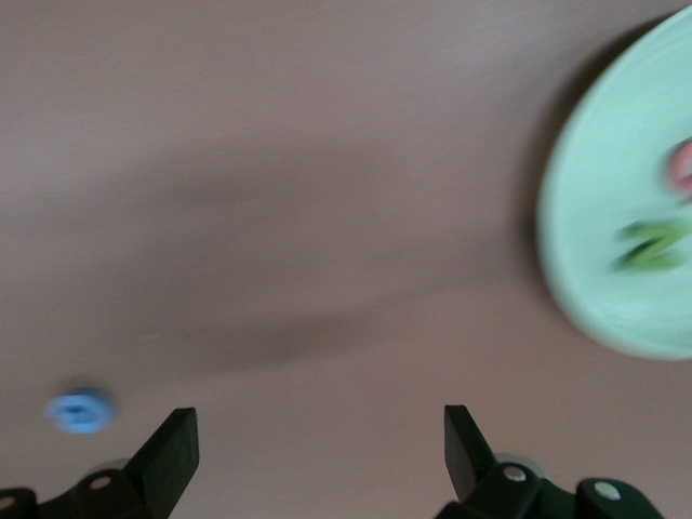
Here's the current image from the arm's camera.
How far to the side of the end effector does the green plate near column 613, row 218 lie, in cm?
Right 17 cm.

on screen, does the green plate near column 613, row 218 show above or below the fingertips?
Above.

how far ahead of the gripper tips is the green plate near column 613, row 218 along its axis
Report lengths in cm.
9 cm.

